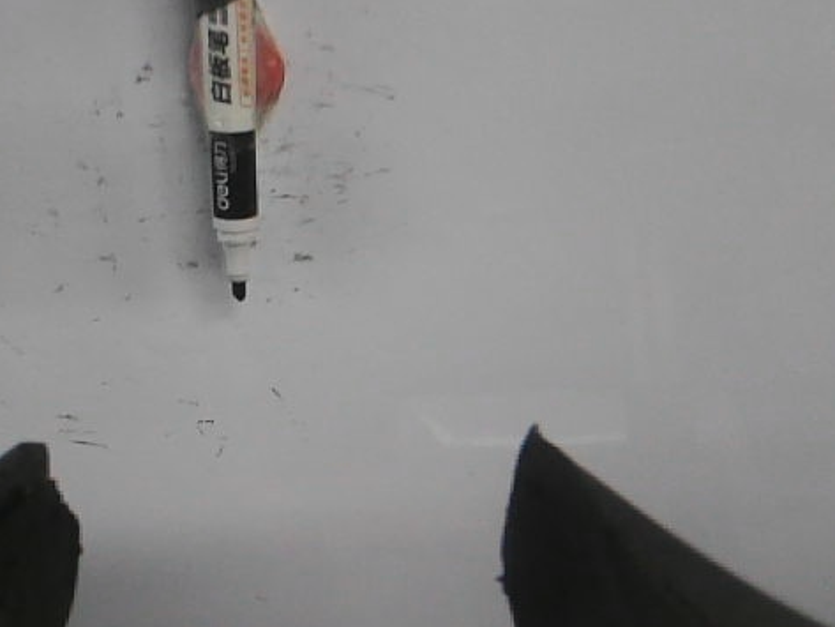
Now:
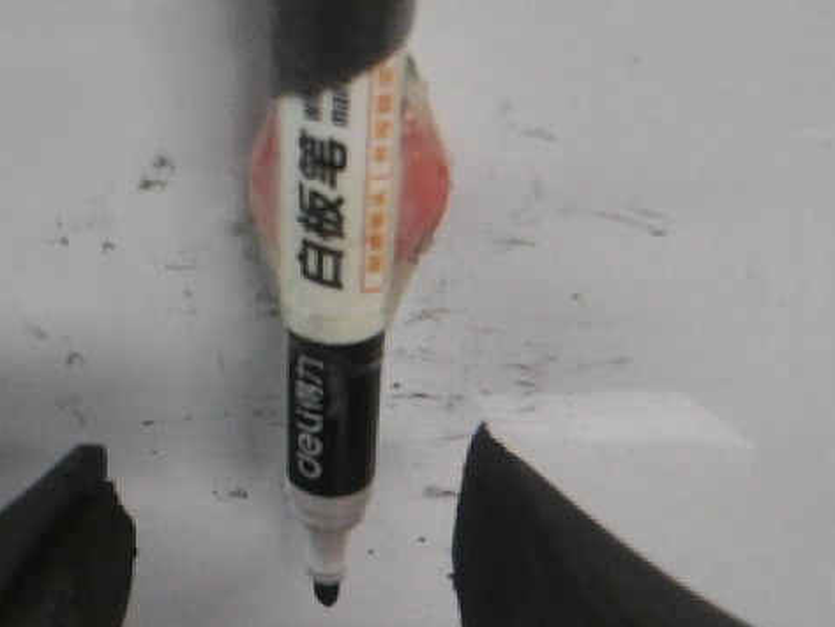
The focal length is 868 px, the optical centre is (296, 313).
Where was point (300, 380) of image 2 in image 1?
[216, 155]
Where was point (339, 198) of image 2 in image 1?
[227, 58]
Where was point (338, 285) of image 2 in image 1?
[229, 101]
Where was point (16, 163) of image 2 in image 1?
[75, 69]
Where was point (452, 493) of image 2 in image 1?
[309, 257]
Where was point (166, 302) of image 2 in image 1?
[150, 145]
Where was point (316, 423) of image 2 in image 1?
[225, 177]
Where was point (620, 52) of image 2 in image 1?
[357, 5]
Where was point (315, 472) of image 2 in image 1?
[226, 206]
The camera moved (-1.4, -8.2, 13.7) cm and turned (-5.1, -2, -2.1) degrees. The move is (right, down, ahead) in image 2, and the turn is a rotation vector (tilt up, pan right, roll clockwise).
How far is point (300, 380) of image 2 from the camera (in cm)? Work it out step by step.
In image 1: (216, 155)
Lens distortion: small
Corrected for the turn = (216, 155) rotated by (5.1, 2, 2.1) degrees = (253, 72)
Parallax in y = 72 - 380 = -308 px
Pixels from centre = 72 - 313 = -241 px
Depth = (focal length * move down - pixels from centre * move ahead) / parallax = (868 * (-8.2) - (-241) * 13.7) / (-308) = (-7117.6 - (-3301.7)) / (-308) = -3815.9 / (-308) = 12.4 cm
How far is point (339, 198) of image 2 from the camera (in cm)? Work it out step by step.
In image 1: (227, 58)
Lens distortion: small
Corrected for the turn = (227, 58) rotated by (5.1, 2, 2.1) degrees = (267, -30)
Parallax in y = -30 - 198 = -228 px
Pixels from centre = -30 - 313 = -343 px
Depth = (focal length * move down - pixels from centre * move ahead) / parallax = (868 * (-8.2) - (-343) * 13.7) / (-228) = (-7117.6 - (-4699.1)) / (-228) = -2418.5 / (-228) = 10.6 cm
